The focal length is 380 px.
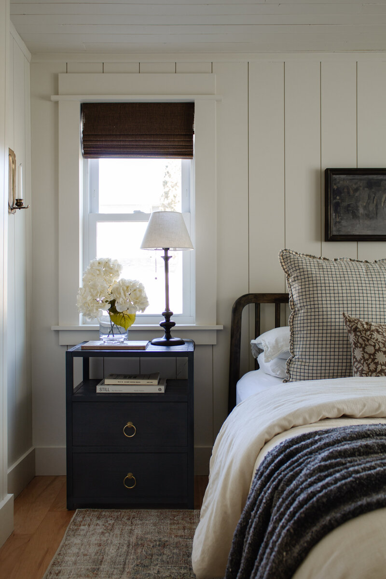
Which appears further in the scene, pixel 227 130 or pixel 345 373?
pixel 227 130

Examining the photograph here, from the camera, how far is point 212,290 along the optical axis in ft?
7.49

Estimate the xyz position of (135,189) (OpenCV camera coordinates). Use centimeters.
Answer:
(-36, -63, 242)

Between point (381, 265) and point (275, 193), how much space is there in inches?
30.3

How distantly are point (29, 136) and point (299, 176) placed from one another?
5.31 feet

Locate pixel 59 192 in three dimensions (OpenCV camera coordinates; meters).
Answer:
(-0.79, -0.58, 2.28)

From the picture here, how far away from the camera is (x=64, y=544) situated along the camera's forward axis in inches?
62.1

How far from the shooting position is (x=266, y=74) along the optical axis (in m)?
2.28

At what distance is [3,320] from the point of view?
164cm

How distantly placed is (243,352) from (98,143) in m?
1.53

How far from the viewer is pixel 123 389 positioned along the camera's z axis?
1873 millimetres

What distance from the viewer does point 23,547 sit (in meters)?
1.57

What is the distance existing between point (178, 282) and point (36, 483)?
1.41 metres

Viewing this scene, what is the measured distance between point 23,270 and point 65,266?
0.23 metres

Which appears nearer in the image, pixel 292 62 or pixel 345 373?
pixel 345 373

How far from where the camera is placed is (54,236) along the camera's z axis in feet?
7.55

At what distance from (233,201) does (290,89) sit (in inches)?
29.1

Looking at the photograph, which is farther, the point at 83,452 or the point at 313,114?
the point at 313,114

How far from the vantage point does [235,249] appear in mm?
2303

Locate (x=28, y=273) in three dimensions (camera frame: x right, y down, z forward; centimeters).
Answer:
(-97, -9, 225)

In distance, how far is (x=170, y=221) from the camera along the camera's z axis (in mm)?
2031
